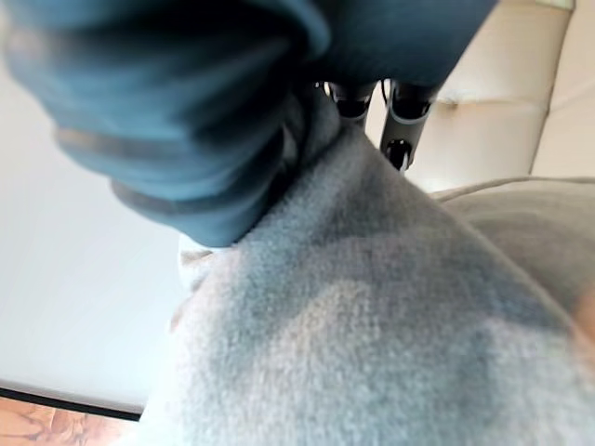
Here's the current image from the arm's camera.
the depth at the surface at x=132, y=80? 4.4cm
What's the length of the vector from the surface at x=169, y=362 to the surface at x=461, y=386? 7.2cm
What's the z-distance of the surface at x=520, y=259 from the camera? 8.6cm
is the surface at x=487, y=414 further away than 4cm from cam yep
